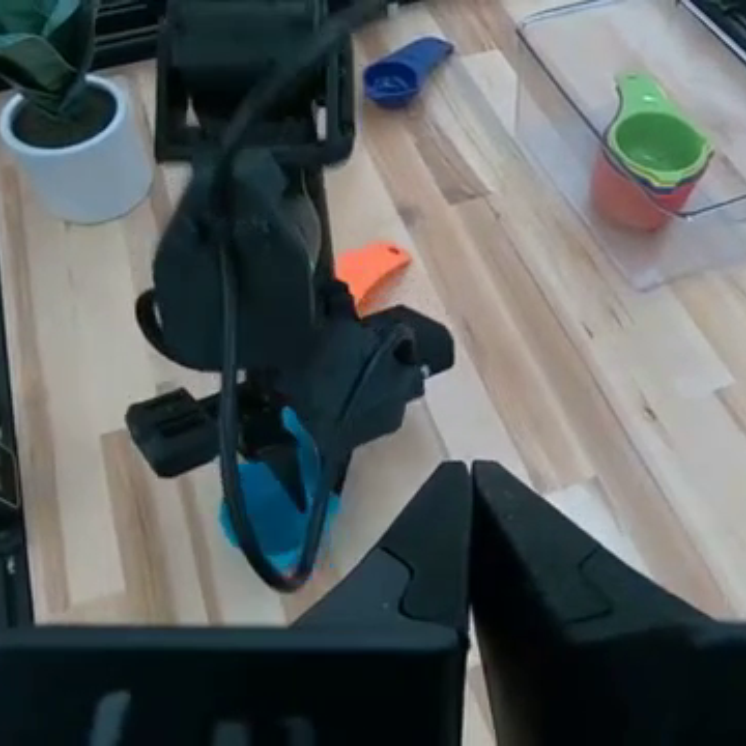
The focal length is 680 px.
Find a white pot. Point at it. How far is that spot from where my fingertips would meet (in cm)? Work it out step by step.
Where the fingertips would meet: at (468, 490), depth ≈ 10.9 cm
White pot: at (90, 177), depth ≈ 52.0 cm
Forward = object depth - fingertip depth = 52.0 - 10.9 = 41.1 cm
Right of the fingertips ≈ -25.3 cm
Down from the fingertips ≈ -17.2 cm
Distance = sqrt(forward^2 + right^2 + down^2) = sqrt(41.1^2 + (-25.3)^2 + (-17.2)^2) = 51.2 cm
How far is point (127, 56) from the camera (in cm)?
66.6
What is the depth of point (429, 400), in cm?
47.9
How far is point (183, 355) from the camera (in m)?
0.264
